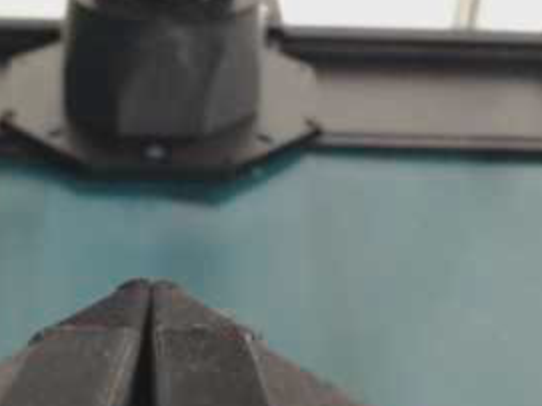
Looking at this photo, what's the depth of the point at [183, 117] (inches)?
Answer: 29.1in
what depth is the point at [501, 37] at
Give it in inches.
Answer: 37.6in
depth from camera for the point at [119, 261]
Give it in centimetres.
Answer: 68.6cm
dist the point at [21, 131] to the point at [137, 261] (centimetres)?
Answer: 13.7cm
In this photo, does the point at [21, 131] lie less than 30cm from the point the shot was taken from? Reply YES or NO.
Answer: NO
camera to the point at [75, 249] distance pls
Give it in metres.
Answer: 0.695m
